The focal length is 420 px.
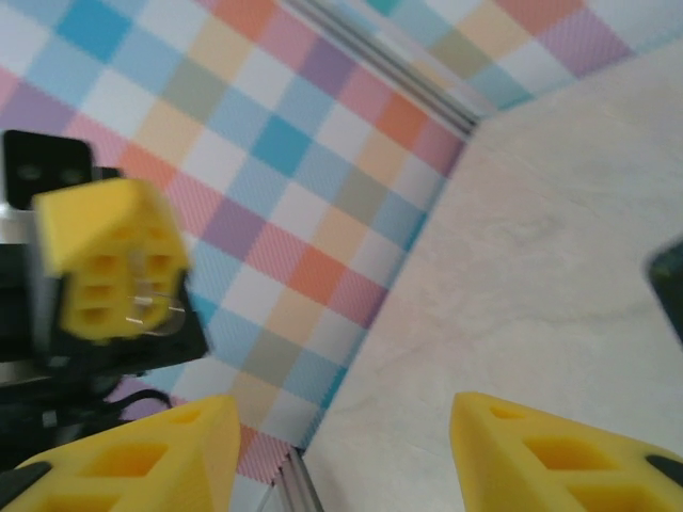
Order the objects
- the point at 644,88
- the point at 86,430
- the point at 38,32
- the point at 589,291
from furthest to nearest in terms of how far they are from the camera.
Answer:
the point at 38,32, the point at 644,88, the point at 589,291, the point at 86,430

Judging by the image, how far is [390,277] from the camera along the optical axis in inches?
32.82

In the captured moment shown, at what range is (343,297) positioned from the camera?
80.7cm

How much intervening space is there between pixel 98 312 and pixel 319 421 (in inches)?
27.71

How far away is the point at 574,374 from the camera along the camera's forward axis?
359mm

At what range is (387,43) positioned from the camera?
77.5 cm

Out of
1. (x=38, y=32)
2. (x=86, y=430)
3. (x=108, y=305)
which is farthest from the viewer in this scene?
(x=38, y=32)

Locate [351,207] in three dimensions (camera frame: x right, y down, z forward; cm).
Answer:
(2.9, -9.6, 80.4)

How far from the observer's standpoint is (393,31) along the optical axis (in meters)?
0.74

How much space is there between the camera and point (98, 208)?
0.476ft

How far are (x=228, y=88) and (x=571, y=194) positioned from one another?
22.43 inches

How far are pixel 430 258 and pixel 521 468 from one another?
2.113 ft

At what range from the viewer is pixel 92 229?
14.2cm

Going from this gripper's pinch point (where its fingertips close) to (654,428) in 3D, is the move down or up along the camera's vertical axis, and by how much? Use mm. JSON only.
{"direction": "down", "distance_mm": 83}

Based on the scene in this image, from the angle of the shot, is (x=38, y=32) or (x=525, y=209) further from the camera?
(x=38, y=32)

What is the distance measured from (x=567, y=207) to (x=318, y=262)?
1.441ft

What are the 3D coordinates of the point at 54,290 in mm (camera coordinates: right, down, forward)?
(-96, 11, 142)

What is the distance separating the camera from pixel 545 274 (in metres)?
0.45

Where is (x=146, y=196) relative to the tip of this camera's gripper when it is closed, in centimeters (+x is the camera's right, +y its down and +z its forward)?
(-6.9, -5.7, 5.5)

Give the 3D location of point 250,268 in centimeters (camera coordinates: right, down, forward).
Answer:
(-15.4, 1.9, 75.2)

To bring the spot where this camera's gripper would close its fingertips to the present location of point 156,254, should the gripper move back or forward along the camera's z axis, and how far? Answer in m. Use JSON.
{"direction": "forward", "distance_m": 0.066}

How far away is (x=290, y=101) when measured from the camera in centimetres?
76.3

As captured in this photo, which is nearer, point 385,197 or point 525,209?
point 525,209

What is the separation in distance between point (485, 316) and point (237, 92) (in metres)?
0.56

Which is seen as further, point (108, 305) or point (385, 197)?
point (385, 197)

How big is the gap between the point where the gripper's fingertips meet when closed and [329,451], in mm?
629

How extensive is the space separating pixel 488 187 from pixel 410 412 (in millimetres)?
355
